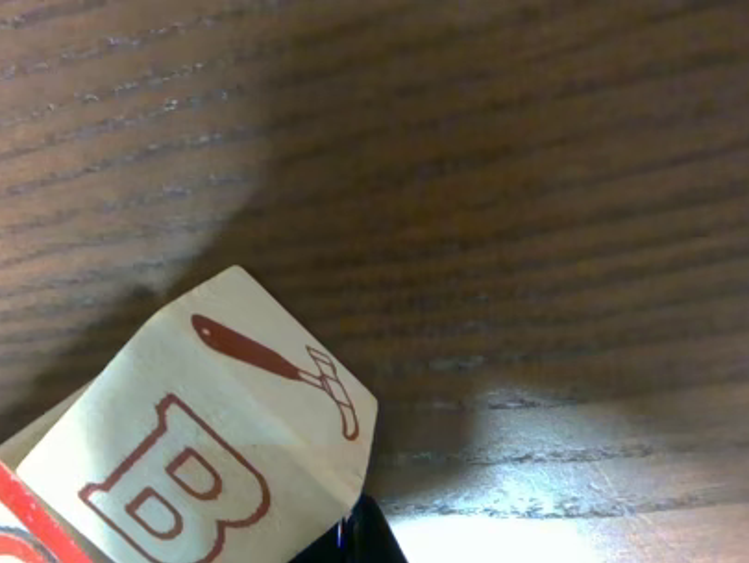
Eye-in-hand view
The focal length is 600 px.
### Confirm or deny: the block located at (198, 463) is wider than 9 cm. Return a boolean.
false

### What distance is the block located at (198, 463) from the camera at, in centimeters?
6.6

